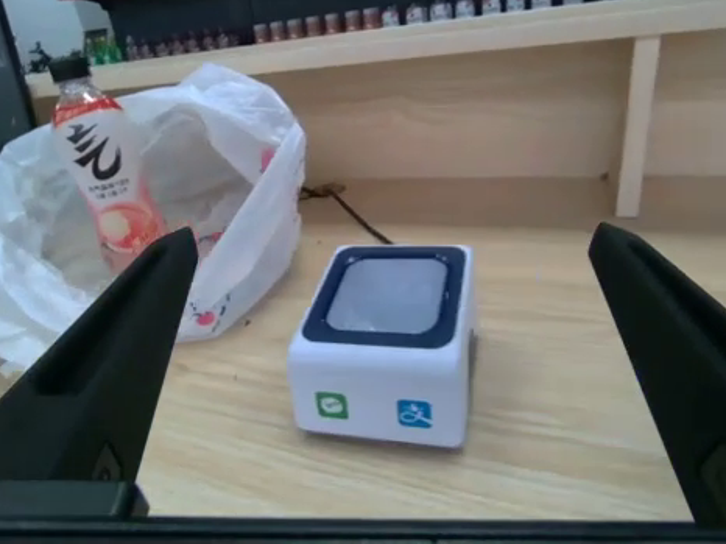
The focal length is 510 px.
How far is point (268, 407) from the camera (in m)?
0.325
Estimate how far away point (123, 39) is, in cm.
213.3
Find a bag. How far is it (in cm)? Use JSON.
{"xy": [217, 125], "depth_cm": 48.3}
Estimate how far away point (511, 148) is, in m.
0.574
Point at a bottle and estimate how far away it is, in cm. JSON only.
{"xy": [97, 145], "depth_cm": 42.7}
